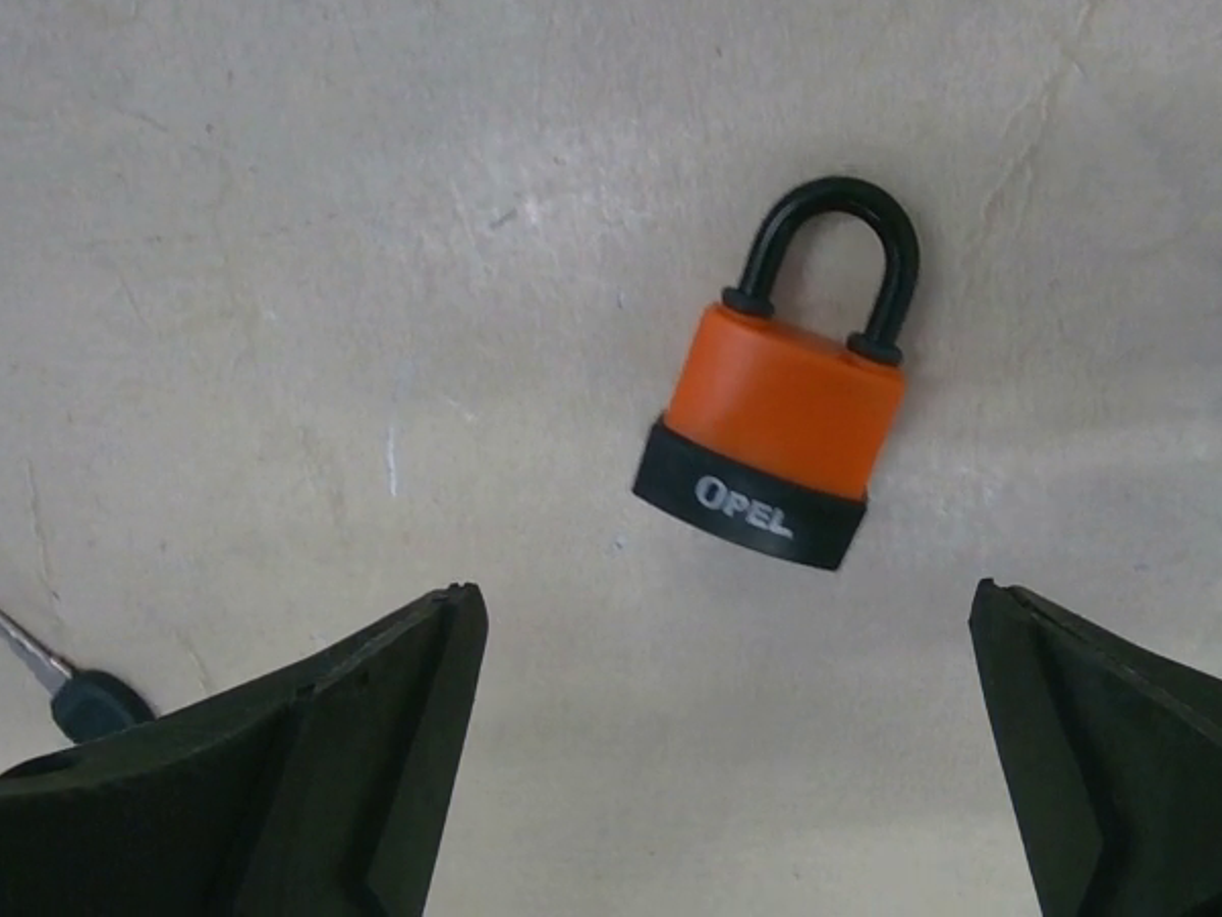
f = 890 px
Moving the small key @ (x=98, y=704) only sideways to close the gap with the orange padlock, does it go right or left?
Right
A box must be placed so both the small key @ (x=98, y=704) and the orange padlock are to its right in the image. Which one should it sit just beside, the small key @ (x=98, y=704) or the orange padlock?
The small key
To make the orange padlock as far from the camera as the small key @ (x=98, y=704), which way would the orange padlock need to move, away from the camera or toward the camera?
Away from the camera
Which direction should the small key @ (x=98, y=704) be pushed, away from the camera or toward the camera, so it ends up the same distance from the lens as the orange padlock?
Toward the camera
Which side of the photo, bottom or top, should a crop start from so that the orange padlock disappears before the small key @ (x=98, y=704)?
Top
